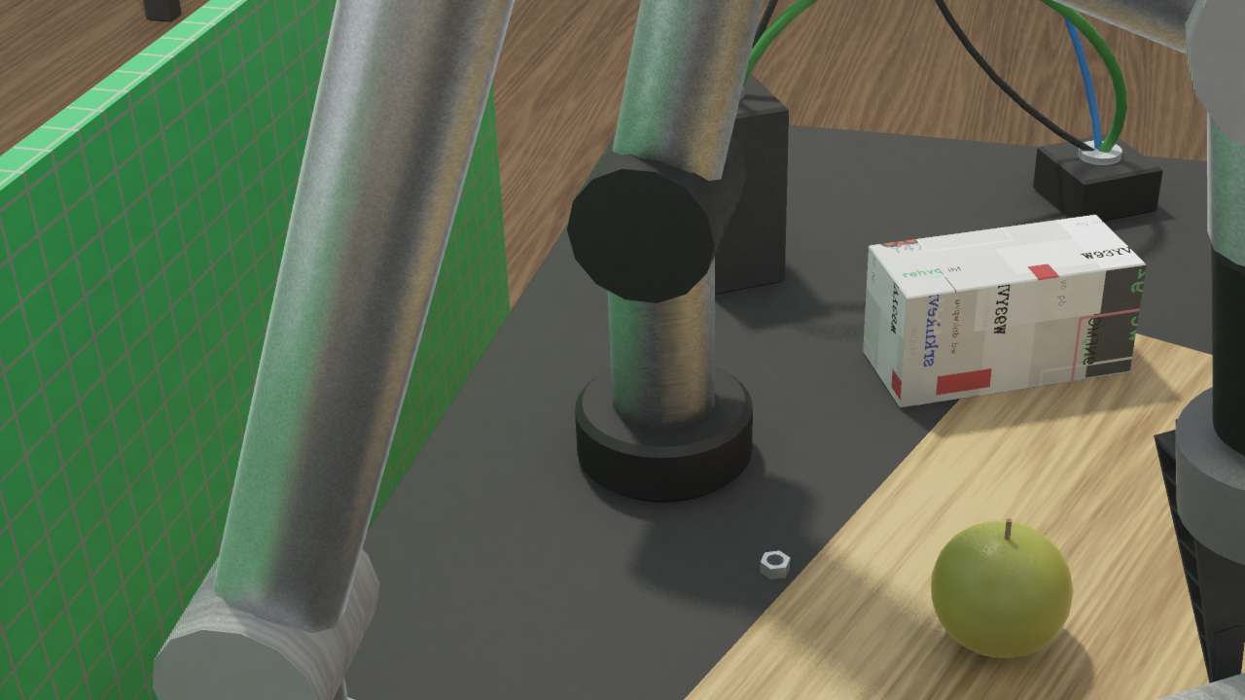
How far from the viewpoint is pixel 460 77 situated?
481mm

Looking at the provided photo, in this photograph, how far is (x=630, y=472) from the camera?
0.858m

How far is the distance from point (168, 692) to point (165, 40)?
39.3cm

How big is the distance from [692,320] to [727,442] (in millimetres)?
69

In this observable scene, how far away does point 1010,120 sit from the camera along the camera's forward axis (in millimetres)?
2871

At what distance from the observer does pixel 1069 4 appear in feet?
1.465

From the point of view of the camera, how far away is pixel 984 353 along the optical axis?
0.926 meters

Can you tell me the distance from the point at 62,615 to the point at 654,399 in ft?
1.012

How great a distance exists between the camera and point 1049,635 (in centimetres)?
73.9

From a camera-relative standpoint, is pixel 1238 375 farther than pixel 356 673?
No

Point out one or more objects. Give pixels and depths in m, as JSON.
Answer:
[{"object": "nut", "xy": [774, 560], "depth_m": 0.821}]

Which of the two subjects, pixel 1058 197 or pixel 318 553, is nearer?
pixel 318 553

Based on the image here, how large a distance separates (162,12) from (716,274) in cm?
261.2

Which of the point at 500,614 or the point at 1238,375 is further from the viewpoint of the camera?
the point at 500,614

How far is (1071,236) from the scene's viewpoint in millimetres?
947

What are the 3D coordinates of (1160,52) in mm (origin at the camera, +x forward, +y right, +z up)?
(3099, 991, 547)

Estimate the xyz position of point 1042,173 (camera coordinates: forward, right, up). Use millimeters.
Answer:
(1139, 284, 119)

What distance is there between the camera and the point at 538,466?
89.9cm
